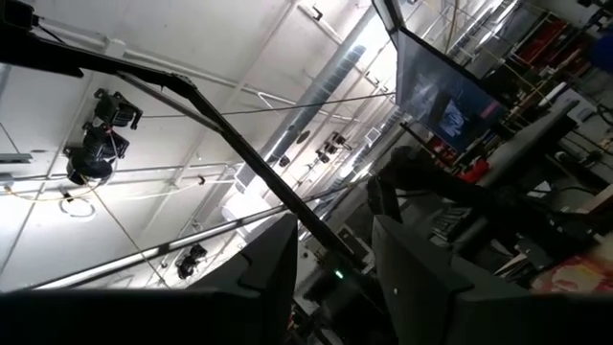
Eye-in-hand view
Of the spot at pixel [525, 143] and the spot at pixel [74, 221], the one sitting further away is the spot at pixel [74, 221].
The camera sees the spot at pixel [418, 290] at a depth of 7.2 cm.
Looking at the spot at pixel [459, 80] and the spot at pixel [267, 34], the one further back is the spot at pixel [267, 34].
Of the two, the spot at pixel [557, 225] and the spot at pixel [288, 40], the one nearest the camera is the spot at pixel [557, 225].
